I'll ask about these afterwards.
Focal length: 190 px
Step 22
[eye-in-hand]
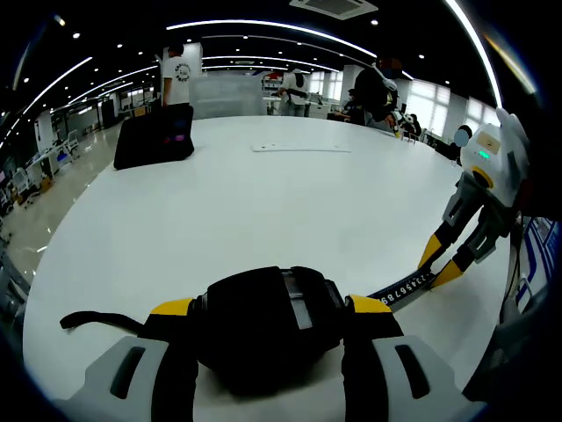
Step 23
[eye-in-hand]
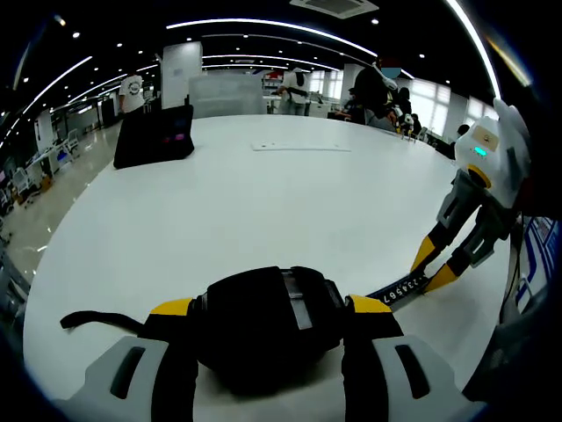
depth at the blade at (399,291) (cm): 14
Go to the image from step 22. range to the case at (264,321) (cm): 6
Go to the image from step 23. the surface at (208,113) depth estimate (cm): 90
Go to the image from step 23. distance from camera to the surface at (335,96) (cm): 526
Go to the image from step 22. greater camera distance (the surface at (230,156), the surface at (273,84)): surface at (273,84)
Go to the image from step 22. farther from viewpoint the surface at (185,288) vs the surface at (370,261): surface at (370,261)
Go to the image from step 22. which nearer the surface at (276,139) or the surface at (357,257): surface at (357,257)
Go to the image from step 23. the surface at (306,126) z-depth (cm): 78
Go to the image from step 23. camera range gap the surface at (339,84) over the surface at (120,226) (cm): 492
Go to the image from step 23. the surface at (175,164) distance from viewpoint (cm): 37
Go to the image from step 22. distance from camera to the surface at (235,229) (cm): 23
